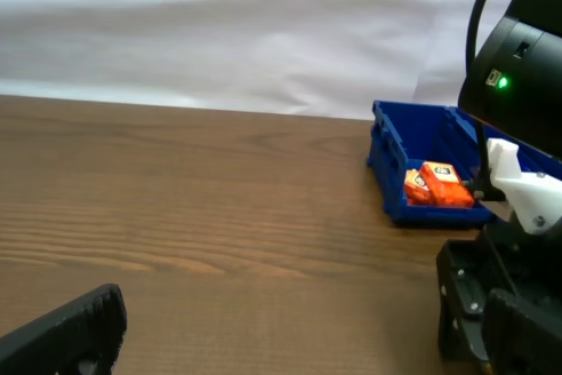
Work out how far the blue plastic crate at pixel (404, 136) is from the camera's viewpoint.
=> 48.8 cm
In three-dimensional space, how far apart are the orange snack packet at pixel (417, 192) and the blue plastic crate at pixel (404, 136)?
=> 12.3 cm
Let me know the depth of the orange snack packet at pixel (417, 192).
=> 38.8 cm
